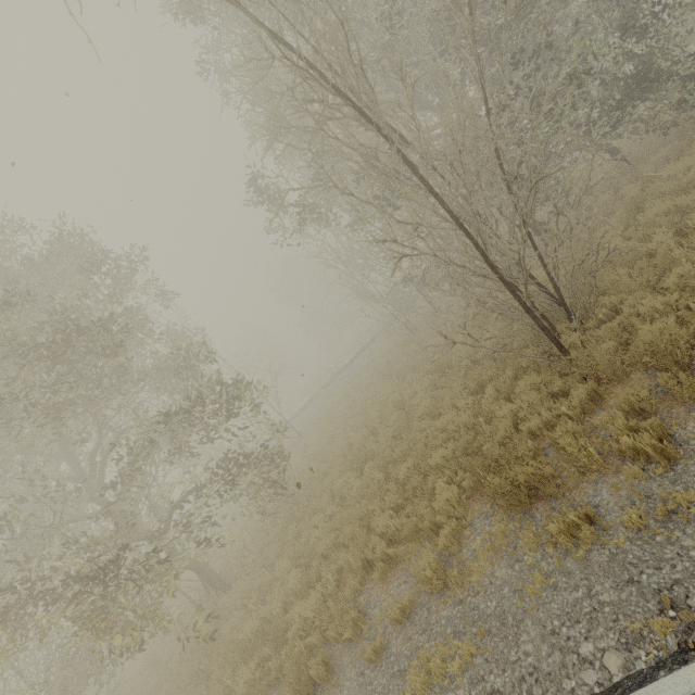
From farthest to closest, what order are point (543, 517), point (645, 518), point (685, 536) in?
point (543, 517)
point (645, 518)
point (685, 536)

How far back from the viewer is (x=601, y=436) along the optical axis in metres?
5.29

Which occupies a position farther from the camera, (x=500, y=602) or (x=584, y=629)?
(x=500, y=602)

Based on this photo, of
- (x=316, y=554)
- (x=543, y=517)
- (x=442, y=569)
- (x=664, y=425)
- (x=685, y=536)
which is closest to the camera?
(x=685, y=536)

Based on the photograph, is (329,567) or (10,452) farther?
(10,452)

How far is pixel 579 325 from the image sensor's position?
770 centimetres

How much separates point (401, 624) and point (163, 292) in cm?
1340

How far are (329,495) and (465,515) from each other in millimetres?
6127

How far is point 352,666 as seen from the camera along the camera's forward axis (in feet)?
18.4

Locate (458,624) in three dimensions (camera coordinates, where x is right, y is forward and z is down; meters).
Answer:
(1.51, 4.72, 3.77)

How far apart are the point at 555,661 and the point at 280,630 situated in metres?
5.76

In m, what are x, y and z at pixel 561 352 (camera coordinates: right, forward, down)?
(4.17, 6.75, 0.09)

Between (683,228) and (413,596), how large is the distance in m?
8.98

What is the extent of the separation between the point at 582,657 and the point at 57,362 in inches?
440

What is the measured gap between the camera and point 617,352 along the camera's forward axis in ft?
21.2

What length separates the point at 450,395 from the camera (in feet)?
32.6

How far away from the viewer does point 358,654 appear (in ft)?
18.6

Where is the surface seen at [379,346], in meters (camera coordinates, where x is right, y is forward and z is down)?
(2.58, 28.03, -0.04)

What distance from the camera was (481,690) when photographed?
390 centimetres

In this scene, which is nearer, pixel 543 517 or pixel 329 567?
pixel 543 517

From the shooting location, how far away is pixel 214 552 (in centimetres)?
1661

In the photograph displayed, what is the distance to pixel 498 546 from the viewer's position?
5184mm
